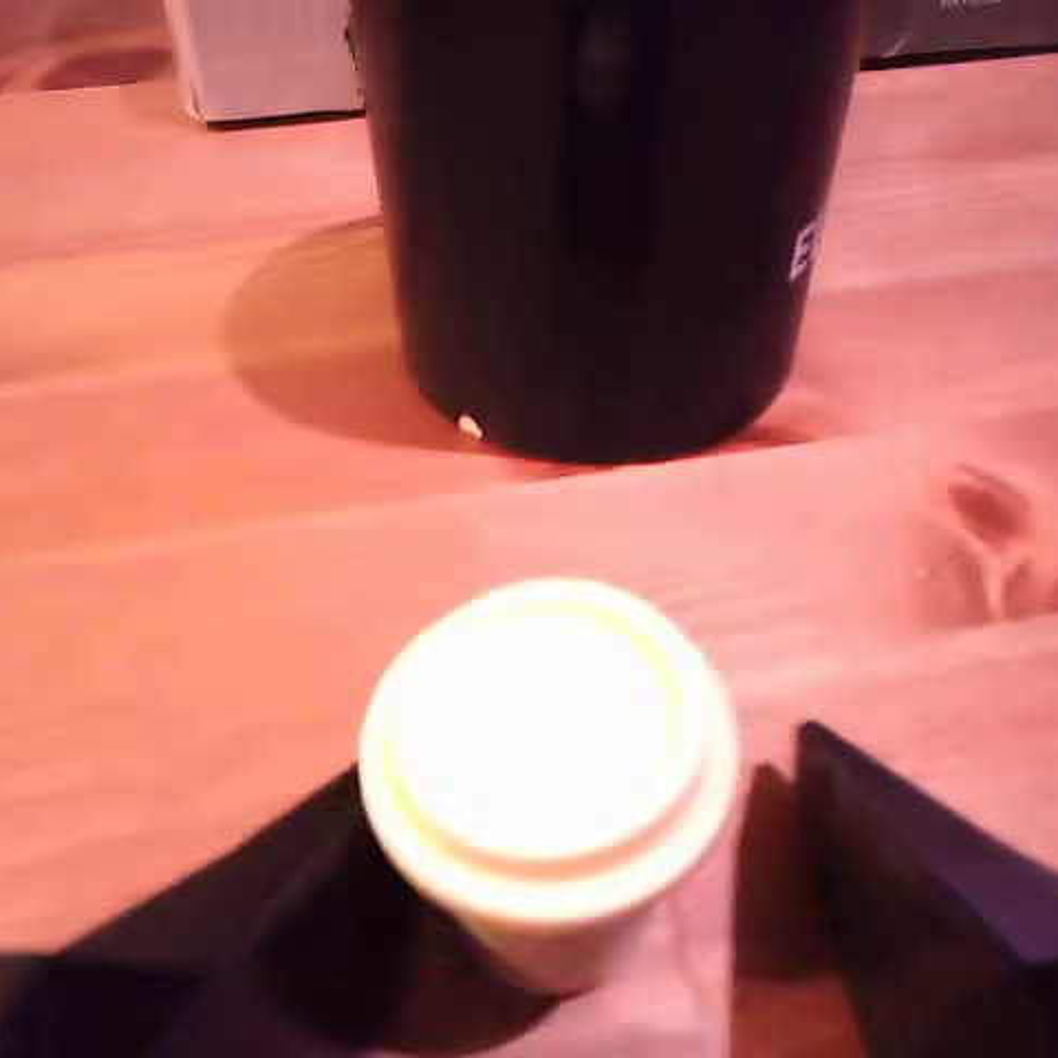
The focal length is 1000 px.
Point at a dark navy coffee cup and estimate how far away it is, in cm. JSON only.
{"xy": [605, 223], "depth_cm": 14.6}
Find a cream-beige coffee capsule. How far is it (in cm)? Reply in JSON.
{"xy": [545, 759], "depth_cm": 8.8}
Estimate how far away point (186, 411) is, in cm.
19.1
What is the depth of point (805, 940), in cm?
12.2
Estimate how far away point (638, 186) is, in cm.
14.2
